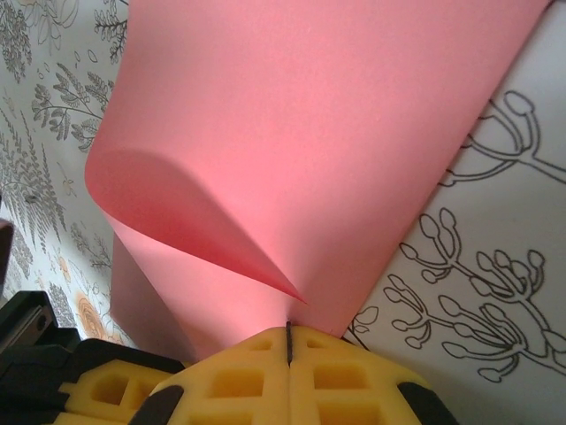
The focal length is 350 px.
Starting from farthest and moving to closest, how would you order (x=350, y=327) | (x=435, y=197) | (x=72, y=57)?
(x=72, y=57), (x=350, y=327), (x=435, y=197)

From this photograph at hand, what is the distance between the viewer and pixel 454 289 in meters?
0.06

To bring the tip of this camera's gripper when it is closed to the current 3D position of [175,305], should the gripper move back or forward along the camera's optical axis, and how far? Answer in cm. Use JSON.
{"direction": "forward", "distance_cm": 3.1}

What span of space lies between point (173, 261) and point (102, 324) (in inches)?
4.75

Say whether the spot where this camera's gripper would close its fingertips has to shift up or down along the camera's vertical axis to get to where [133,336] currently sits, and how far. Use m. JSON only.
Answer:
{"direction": "down", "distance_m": 0.026}

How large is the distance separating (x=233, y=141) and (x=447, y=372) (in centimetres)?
6.9

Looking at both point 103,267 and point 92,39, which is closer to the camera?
point 92,39

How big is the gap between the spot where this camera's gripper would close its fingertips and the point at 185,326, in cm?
5.0

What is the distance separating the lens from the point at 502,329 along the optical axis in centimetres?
5.9

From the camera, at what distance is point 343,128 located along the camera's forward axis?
0.07m

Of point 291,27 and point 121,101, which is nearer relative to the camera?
point 291,27

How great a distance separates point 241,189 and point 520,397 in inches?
2.80

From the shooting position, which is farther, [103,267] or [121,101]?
[103,267]

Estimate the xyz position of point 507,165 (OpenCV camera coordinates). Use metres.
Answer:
(0.034, -0.007, 0.052)

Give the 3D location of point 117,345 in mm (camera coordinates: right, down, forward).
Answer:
(-62, 49, 126)

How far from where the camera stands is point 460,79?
0.05m

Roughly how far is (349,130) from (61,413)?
11.6cm

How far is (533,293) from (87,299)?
0.22 m

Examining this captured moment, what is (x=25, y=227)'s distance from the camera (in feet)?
0.85

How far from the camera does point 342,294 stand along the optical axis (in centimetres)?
7.9

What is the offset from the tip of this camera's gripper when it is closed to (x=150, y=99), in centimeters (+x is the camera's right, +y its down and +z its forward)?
(-4.1, -6.9, 0.7)

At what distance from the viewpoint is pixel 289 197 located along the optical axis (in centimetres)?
8.0

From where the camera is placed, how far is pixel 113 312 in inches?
7.13

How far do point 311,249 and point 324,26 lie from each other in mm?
46

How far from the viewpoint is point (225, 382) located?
7.0 centimetres

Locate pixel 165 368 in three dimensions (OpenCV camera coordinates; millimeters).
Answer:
(-44, 58, 126)

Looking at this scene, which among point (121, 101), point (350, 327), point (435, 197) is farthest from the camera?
point (121, 101)
